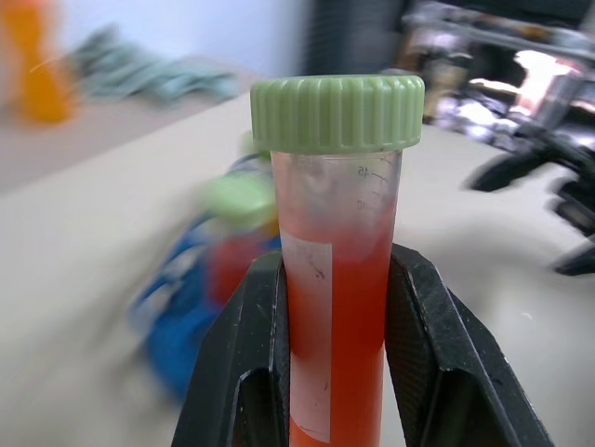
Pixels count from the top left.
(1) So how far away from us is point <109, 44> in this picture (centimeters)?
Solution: 55cm
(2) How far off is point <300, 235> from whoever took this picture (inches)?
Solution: 3in
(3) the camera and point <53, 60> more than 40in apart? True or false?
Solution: false
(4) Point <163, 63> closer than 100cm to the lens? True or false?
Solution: true
